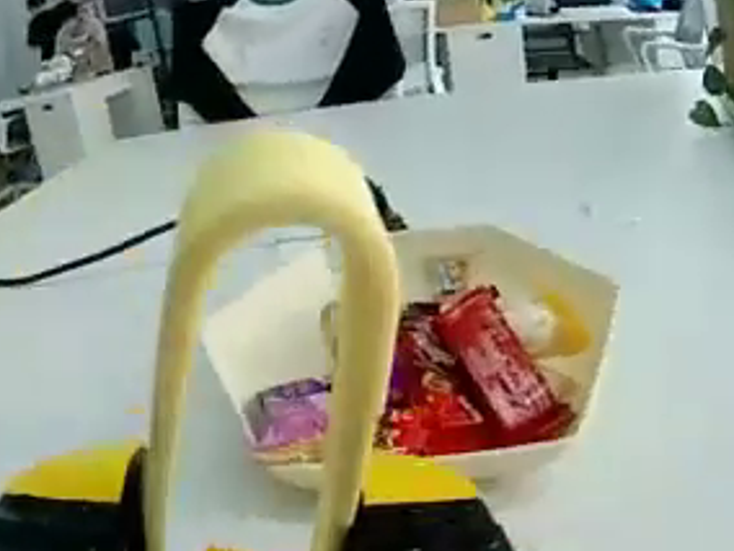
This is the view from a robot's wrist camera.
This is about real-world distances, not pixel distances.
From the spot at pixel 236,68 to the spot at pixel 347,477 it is 109.5 centimetres.
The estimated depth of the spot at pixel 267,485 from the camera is 23.5 centimetres.
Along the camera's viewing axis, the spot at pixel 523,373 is 24.8 centimetres out.
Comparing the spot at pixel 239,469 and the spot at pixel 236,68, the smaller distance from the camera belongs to the spot at pixel 239,469.
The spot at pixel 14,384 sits 29.8 centimetres from the camera.
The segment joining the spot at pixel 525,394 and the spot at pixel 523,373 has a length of 1.1 centimetres.
